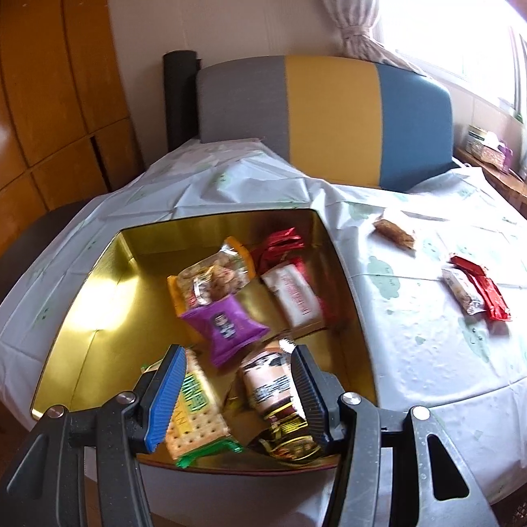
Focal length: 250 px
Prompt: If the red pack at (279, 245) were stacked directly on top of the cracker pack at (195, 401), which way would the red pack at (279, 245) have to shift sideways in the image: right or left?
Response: left

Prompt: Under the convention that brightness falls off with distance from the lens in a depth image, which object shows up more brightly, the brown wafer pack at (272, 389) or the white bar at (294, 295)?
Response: the brown wafer pack

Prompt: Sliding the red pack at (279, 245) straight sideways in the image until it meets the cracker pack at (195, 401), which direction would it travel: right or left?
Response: left

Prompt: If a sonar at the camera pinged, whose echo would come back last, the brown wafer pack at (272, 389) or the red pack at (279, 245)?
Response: the red pack

